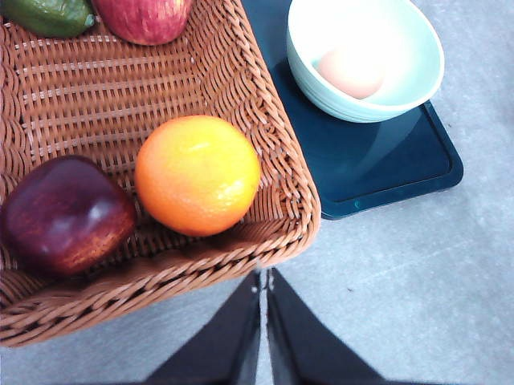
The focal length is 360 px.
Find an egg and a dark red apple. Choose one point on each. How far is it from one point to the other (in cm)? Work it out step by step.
Egg: pixel (352, 67), depth ≈ 35.5 cm
Dark red apple: pixel (67, 216), depth ≈ 18.3 cm
Gap in the image plane ≈ 22.5 cm
Depth gap = 35.5 - 18.3 = 17.2 cm
Total distance = √(gap in the image plane² + depth gap²) = √(22.5² + 17.2²) = 28.3 cm
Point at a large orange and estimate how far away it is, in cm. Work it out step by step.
Position in the image: (198, 168)
Edge pixels: (143, 144), (251, 203)
Span in the image = √((251 - 143)² + (203 - 144)²) = 123 px
True span ≈ 7.3 cm
Distance from the camera = focal length · true span / span in the image = 360 · 7.3 / 123 = 21.4 cm
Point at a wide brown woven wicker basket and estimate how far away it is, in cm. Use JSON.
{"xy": [88, 95], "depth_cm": 27.3}
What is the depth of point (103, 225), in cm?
19.2
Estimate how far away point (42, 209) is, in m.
0.18
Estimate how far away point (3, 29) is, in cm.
26.7
